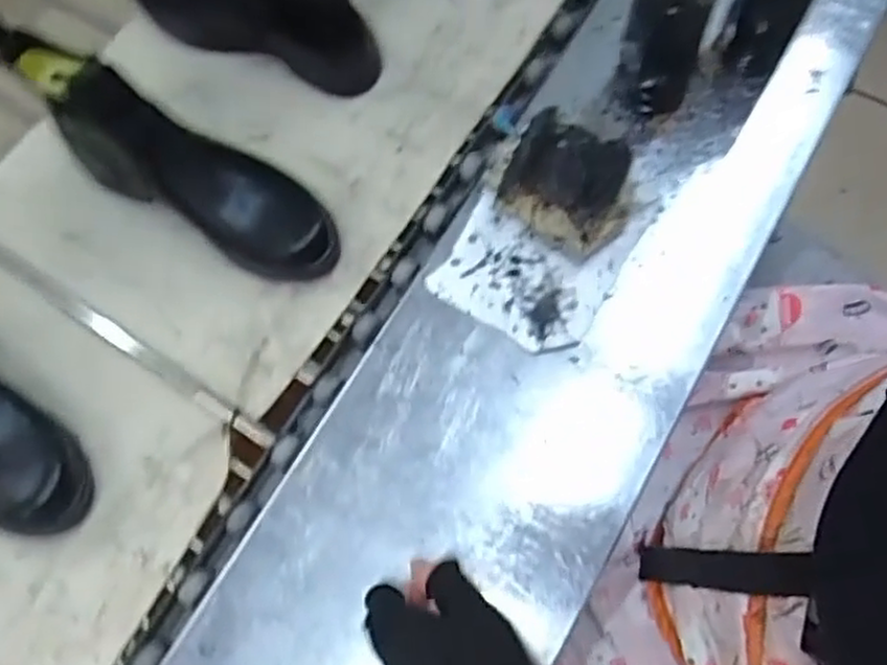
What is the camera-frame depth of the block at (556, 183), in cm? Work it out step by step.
Edges: (506, 164), (625, 220)
Real size parallel to the image plane ≈ 10.0 cm
Size in pixels = √((625 - 506)² + (220 - 164)²) = 132 px
Focal length ≈ 760 px
Depth = focal length × real size / size in pixels = 760 × 10.0 / 132 = 57.6 cm
